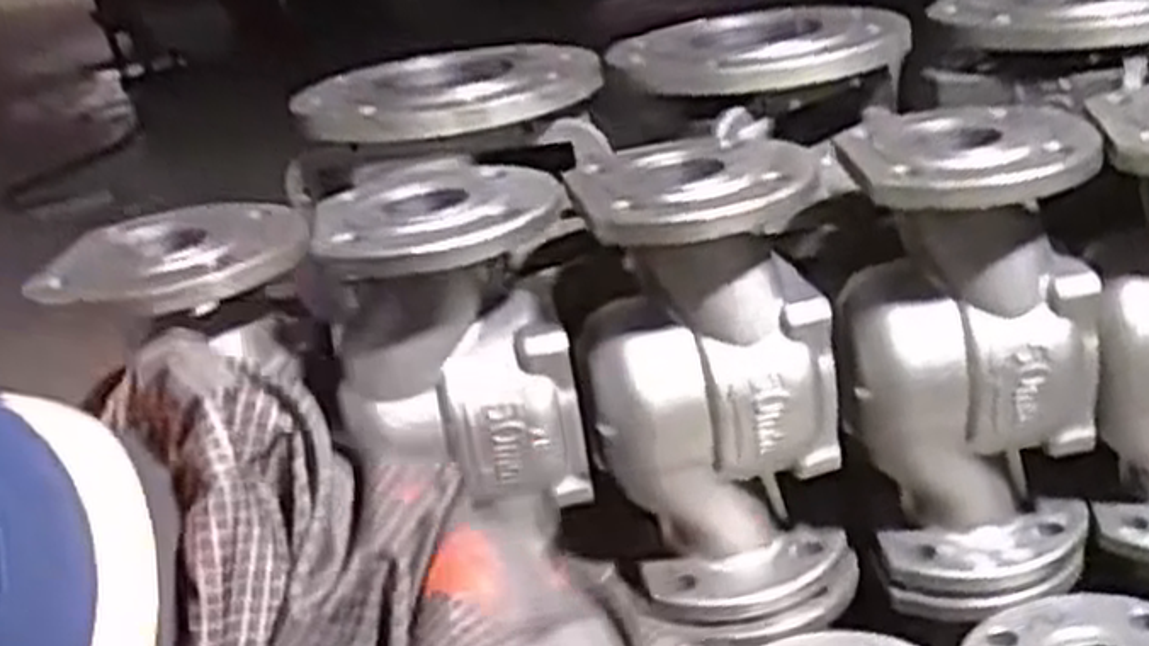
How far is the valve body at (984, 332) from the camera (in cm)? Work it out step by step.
Edge pixels: (968, 104), (968, 621)
Real span ≈ 32.6 cm
Span in the image = 621 − 104 = 517 px
Focal length ≈ 1260 px
Distance = focal length × real span / span in the image = 1260 × 32.6 / 517 = 79.5 cm
